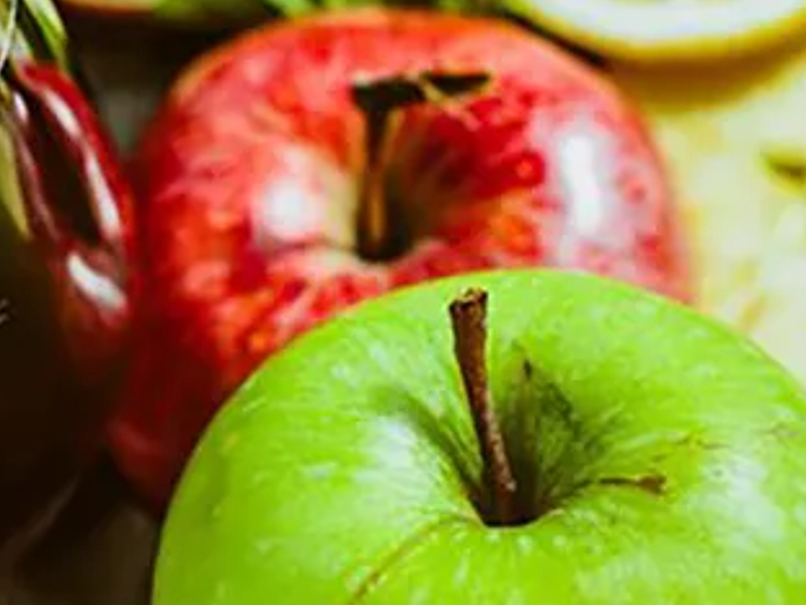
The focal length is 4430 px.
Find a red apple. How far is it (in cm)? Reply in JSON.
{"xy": [365, 197], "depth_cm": 55.0}
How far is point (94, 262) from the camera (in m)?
0.52
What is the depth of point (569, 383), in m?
0.49
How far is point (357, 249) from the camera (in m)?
0.55
